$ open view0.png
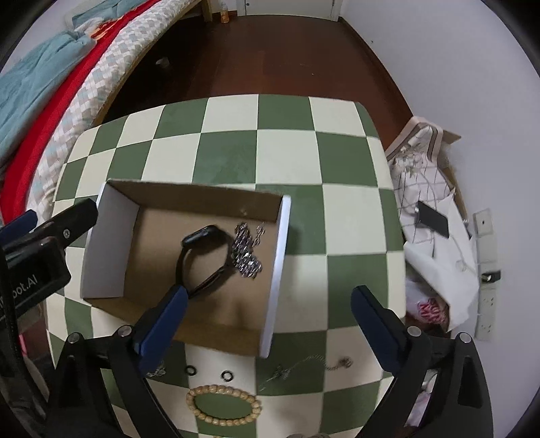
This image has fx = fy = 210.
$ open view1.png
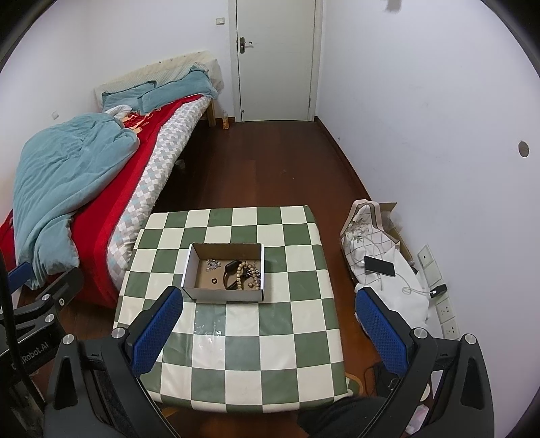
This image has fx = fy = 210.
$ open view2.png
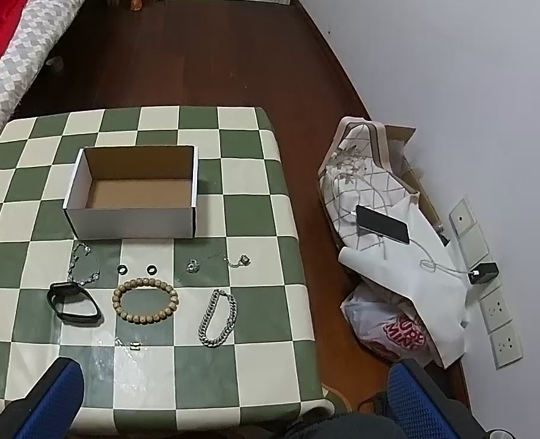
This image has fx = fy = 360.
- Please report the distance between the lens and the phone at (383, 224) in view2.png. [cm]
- About 92.8 centimetres
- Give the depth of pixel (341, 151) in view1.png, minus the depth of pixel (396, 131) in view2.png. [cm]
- 67.1 centimetres
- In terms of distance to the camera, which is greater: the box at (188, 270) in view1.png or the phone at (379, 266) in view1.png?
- The phone
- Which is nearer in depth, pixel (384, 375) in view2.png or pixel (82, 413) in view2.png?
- Pixel (82, 413) in view2.png
